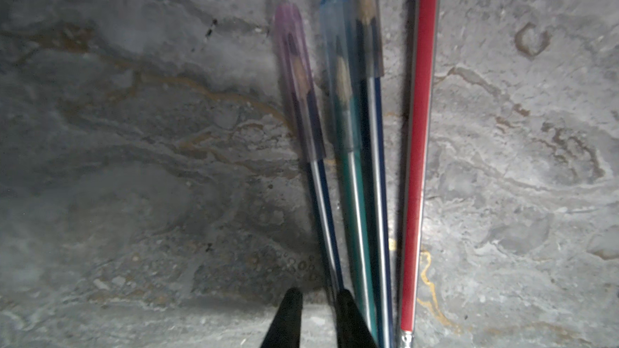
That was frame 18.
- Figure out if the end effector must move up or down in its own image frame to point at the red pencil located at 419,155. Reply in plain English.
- Up, toward the red pencil located at 419,155.
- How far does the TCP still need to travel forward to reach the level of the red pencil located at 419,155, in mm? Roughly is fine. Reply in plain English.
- Looks like 22 millimetres.
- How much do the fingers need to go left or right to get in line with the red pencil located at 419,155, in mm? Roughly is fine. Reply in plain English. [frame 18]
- 39 millimetres to the right, roughly.
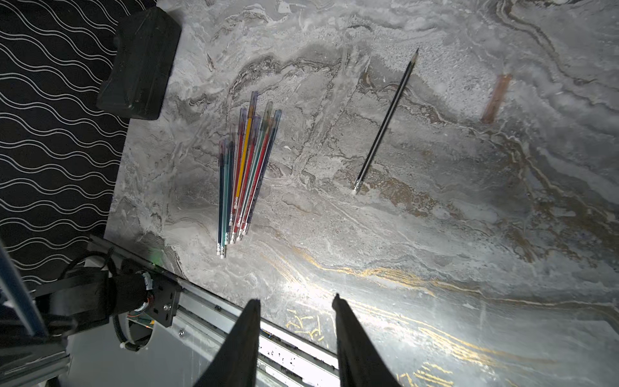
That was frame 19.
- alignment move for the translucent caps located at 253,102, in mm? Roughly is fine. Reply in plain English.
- 86 millimetres to the left and 45 millimetres up, roughly.
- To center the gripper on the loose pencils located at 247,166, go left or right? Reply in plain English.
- My answer: left.
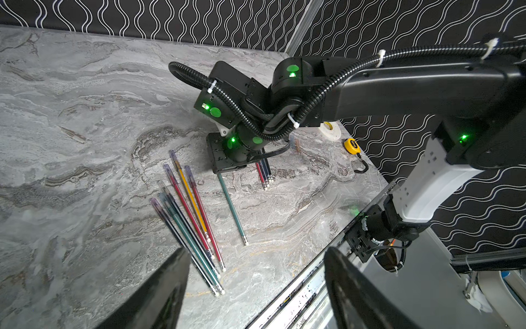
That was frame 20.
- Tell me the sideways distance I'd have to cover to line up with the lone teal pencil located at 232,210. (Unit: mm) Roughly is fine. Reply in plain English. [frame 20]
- Roughly 54 millimetres to the left.
